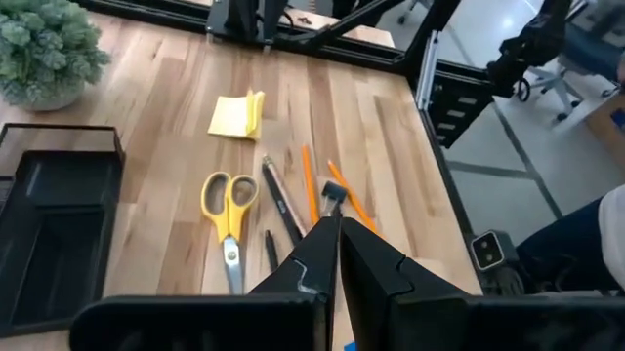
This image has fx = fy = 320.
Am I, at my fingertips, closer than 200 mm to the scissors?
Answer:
No
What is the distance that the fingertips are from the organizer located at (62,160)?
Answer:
413 mm
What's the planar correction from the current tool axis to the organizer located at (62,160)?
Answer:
315 mm left, 52 mm down
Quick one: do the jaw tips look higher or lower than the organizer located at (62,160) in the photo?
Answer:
Lower
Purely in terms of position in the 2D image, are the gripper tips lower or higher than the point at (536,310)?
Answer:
Higher
